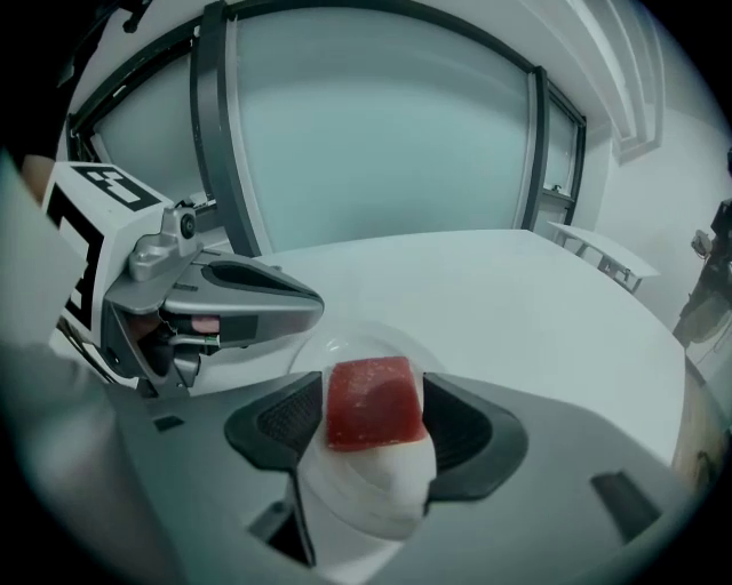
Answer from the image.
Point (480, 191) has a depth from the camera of 804 mm.
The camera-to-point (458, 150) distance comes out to 647 mm.
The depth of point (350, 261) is 345 mm.
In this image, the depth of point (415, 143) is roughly 602 mm.
